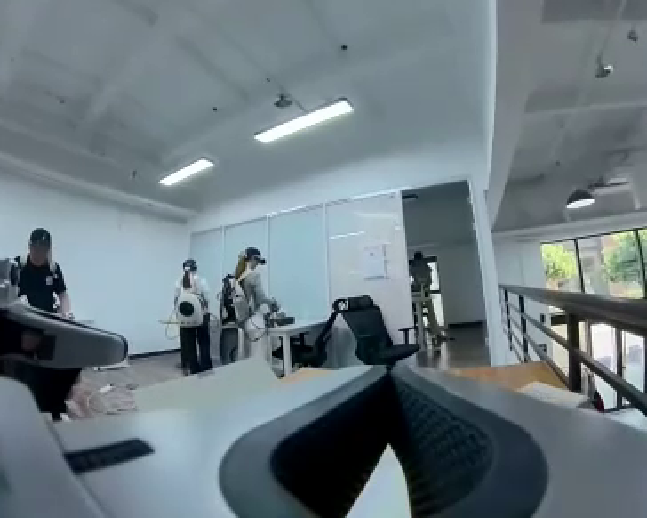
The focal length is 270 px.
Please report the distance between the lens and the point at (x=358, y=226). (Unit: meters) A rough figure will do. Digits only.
3.42
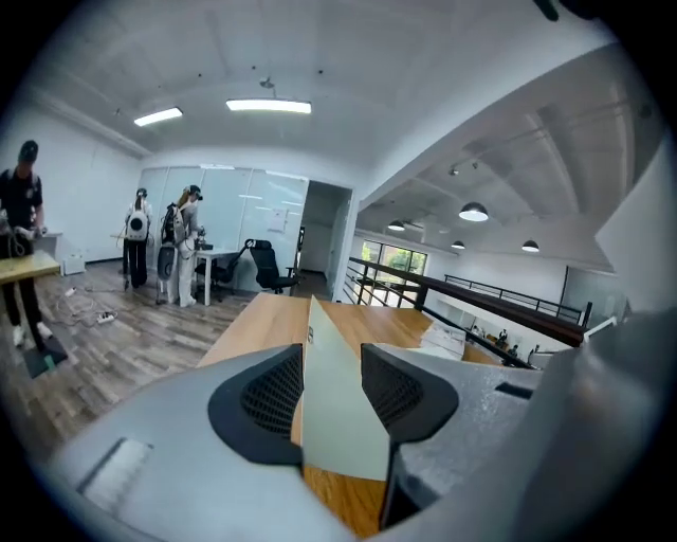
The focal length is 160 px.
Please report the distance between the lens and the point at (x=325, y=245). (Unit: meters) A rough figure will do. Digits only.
5.63
